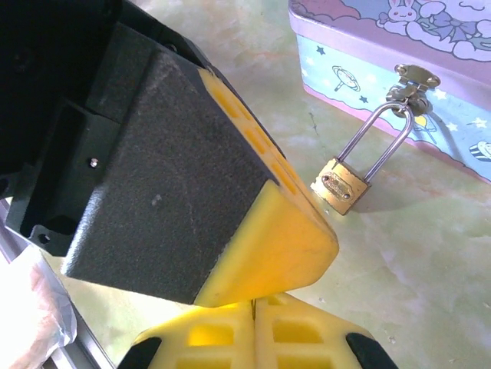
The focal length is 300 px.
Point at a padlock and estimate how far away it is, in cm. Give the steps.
Pixel: (338, 184)
Edges: (326, 201), (408, 107)
Span in the image = √((408 − 326)² + (201 − 107)²) = 125 px
Physical span ≈ 7.2 cm
Distance = focal length × physical span ÷ span in the image = 300 × 7.2 ÷ 125 = 17.3 cm
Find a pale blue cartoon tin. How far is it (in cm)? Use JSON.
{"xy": [354, 41], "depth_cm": 15.9}
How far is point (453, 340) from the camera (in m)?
0.159
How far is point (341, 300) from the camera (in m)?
0.180
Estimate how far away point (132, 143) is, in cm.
6.1
